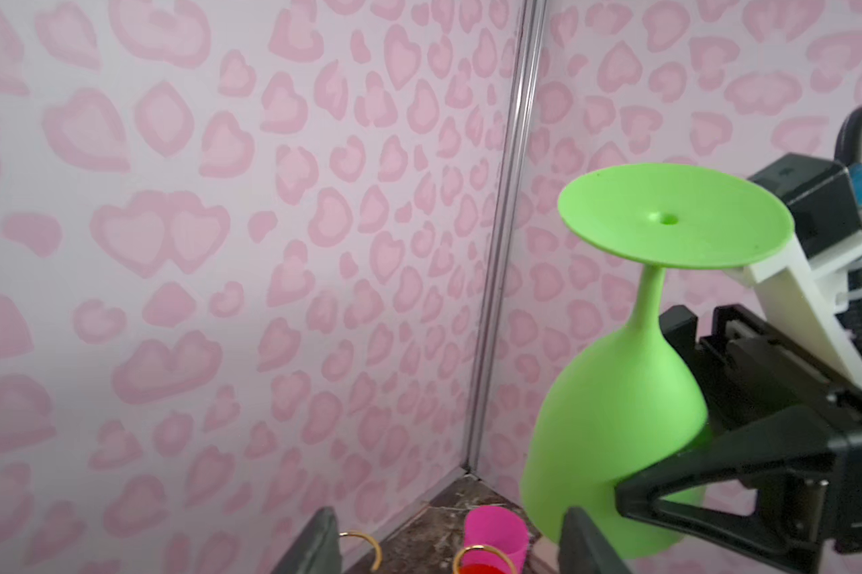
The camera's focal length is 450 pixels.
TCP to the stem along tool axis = 9 cm.
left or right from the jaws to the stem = Right.
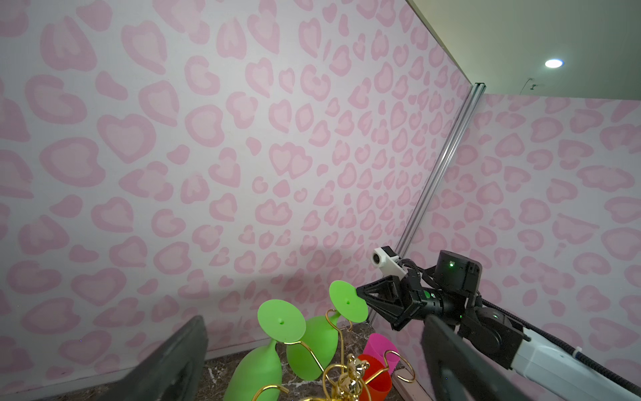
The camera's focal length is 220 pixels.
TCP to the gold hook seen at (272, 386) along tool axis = 12 cm.
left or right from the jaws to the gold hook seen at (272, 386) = Left.
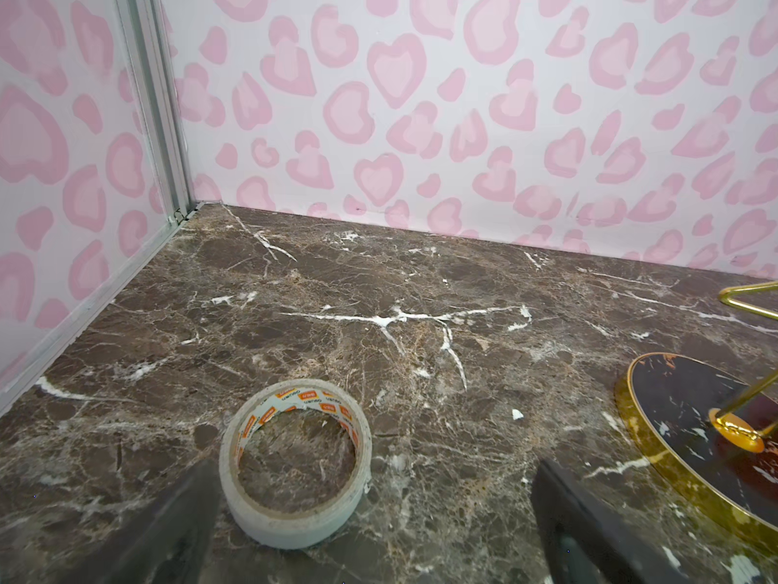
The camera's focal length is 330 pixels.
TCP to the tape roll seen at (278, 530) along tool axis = 4 cm.
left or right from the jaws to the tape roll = Left.
